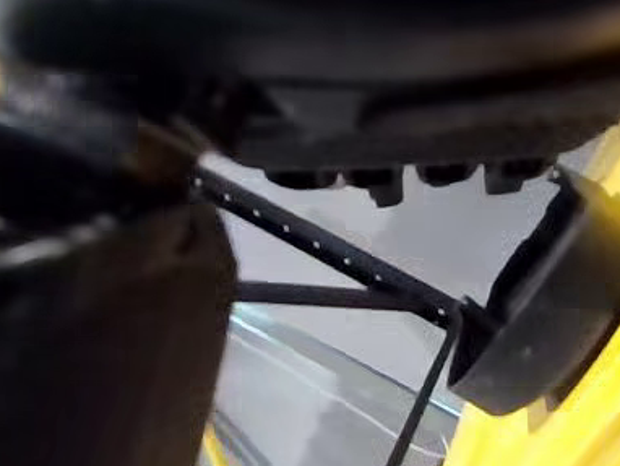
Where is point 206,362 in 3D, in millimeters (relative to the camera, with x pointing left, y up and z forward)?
(14, -18, 67)

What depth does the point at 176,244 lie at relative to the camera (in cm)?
6.1

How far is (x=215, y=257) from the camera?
0.067 m

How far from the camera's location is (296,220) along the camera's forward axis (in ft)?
2.432

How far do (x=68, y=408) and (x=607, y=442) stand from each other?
0.140 m

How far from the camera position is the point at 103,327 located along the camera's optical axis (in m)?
0.053

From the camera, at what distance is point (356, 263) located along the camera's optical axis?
72.8 centimetres

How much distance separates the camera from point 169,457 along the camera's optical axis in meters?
0.064

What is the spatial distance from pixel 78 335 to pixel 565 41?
2.22 inches

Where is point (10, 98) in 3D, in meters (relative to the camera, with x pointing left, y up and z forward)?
(0.033, 0.015, 0.060)

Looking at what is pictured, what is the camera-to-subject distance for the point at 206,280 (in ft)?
0.215

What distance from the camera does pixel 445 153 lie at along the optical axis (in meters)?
0.070

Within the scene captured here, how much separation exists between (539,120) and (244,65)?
37mm

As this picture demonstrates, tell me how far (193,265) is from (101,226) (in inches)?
0.51

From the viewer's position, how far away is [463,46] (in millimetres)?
49

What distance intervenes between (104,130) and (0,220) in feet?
0.046

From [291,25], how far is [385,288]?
69.1 centimetres

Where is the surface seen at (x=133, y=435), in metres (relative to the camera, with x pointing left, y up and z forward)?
(0.020, -0.024, 0.058)
